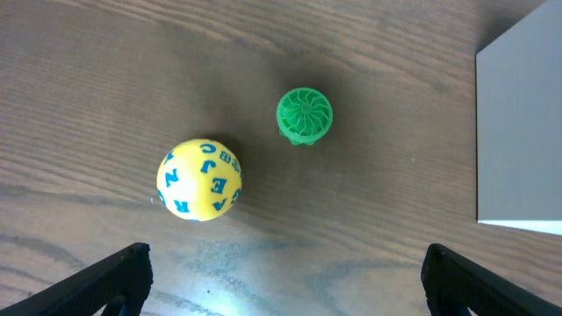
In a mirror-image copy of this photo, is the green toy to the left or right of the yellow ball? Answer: left
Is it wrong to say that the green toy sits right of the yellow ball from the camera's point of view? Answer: no
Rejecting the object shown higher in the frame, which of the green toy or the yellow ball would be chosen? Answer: the yellow ball
